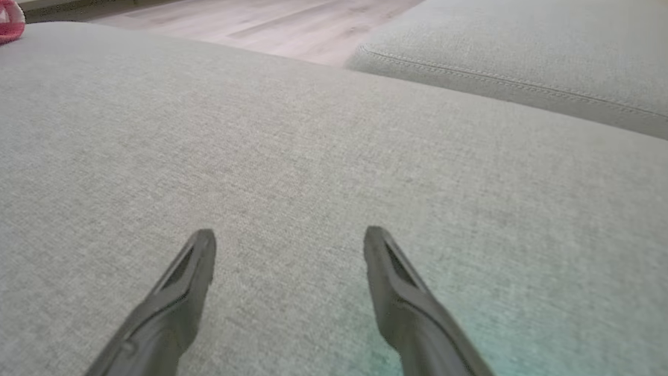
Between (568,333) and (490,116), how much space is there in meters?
0.154

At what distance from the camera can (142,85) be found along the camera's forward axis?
229 millimetres

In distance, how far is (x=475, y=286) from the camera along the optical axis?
0.387 ft

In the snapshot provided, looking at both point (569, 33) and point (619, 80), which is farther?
point (569, 33)

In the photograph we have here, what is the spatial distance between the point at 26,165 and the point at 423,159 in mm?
182

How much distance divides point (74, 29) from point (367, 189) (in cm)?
39.6

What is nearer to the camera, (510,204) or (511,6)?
(510,204)

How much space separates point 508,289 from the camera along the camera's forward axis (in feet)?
0.389

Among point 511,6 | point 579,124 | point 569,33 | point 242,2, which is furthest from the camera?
point 242,2

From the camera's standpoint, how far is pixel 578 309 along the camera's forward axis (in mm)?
116

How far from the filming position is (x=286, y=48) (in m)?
1.646

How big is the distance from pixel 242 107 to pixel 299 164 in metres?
0.070

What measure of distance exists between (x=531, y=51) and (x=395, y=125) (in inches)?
14.22

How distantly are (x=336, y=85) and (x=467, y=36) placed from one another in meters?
0.327

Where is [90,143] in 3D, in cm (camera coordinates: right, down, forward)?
(-11.8, -2.2, 16.6)

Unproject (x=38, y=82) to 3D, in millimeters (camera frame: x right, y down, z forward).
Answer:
(-199, -73, 226)

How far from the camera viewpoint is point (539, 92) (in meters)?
0.443

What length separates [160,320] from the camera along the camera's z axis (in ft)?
0.235

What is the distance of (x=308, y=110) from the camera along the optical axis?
214mm

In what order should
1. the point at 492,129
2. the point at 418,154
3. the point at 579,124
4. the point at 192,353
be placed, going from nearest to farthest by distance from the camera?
the point at 192,353 < the point at 418,154 < the point at 492,129 < the point at 579,124

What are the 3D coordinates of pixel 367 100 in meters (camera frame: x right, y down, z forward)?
(0.020, -0.055, 0.238)

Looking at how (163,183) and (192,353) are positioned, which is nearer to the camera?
(192,353)

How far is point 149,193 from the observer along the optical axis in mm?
139
